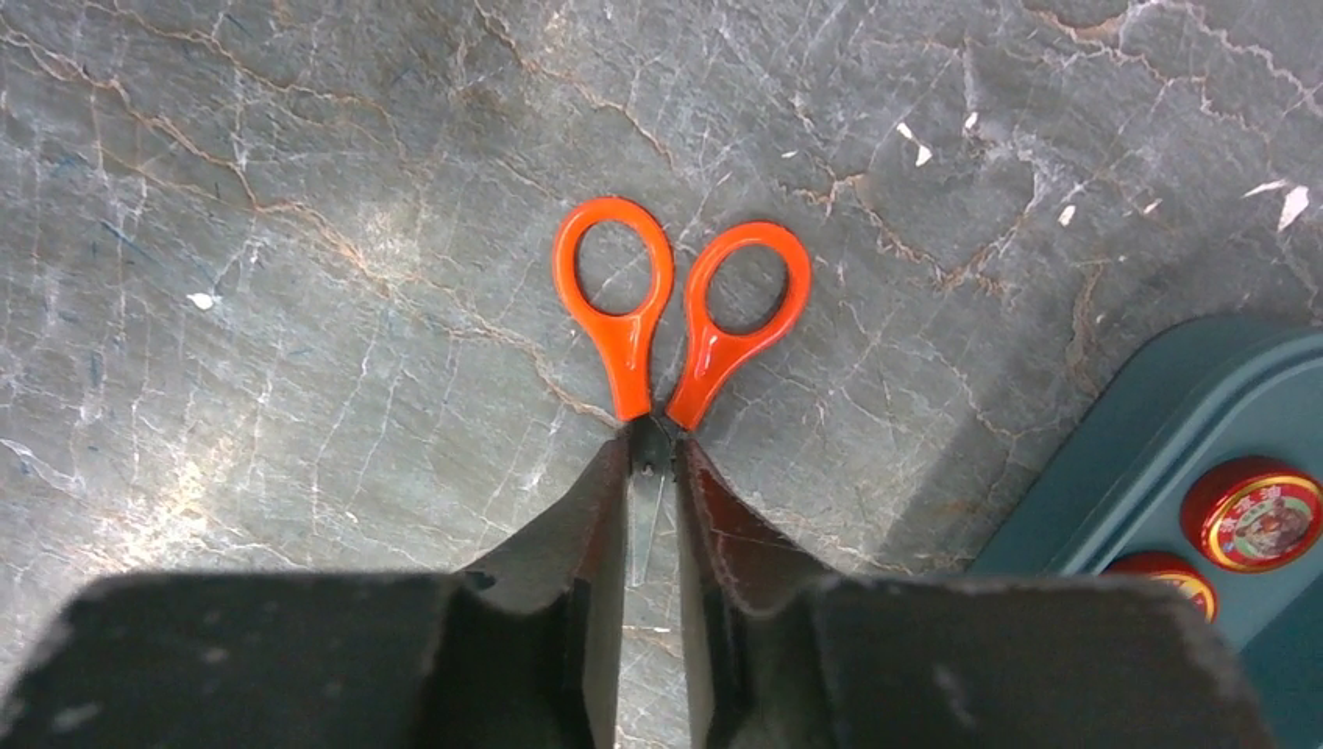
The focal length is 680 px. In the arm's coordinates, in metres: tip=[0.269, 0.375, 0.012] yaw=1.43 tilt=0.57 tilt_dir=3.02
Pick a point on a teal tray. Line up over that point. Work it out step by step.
Teal tray: at (1209, 401)
Going straight down, the gripper lands at: (651, 449)
Error right in the picture ≈ 0.096 m
Error up in the picture ≈ 0.023 m
Picture right, in the arm's axes = (cos(yaw), sin(yaw)) = (cos(1.43), sin(1.43)) = (0.140, 0.990)
Picture up, in the arm's axes = (-sin(yaw), cos(yaw)) = (-0.990, 0.140)
Move = error right × picture right + error up × picture up = 0.096 × (0.140, 0.990) + 0.023 × (-0.990, 0.140) = (-0.009, 0.098) m
Goal = tip + move = (0.269, 0.375) + (-0.009, 0.098) = (0.260, 0.473) m
Distance to move = √((-0.009)² + 0.098²) = 0.098 m
Lined up to begin with (within 0.02 m)? 0.098 ≥ 0.02, so no
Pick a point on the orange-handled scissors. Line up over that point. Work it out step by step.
Orange-handled scissors: at (723, 350)
Going straight down, the gripper lands at: (651, 449)
Error right in the picture ≈ 0.015 m
Error up in the picture ≈ 0.023 m
Picture right, in the arm's axes = (cos(yaw), sin(yaw)) = (cos(1.43), sin(1.43)) = (0.140, 0.990)
Picture up, in the arm's axes = (-sin(yaw), cos(yaw)) = (-0.990, 0.140)
Move = error right × picture right + error up × picture up = 0.015 × (0.140, 0.990) + 0.023 × (-0.990, 0.140) = (-0.021, 0.018) m
Goal = tip + move = (0.269, 0.375) + (-0.021, 0.018) = (0.248, 0.393) m
Distance to move = √((-0.021)² + 0.018²) = 0.028 m
Lined up to begin with (within 0.02 m)? 0.028 ≥ 0.02, so no
